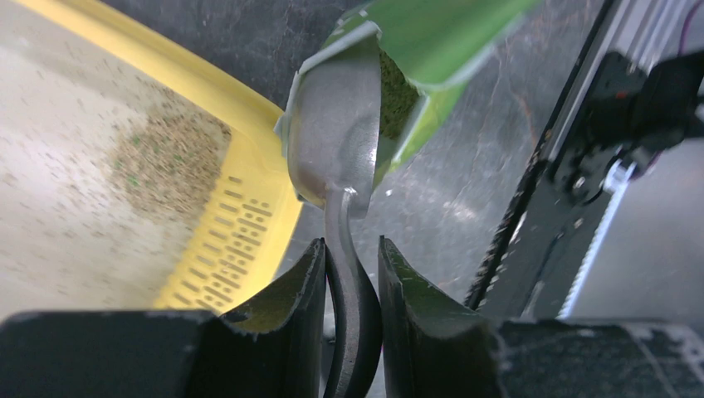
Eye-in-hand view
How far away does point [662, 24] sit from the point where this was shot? 496mm.
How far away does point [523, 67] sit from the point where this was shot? 454mm.
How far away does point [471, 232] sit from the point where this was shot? 448mm.
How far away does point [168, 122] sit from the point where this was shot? 363mm.
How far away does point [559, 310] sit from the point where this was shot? 477mm.
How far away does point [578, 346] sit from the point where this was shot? 32mm.
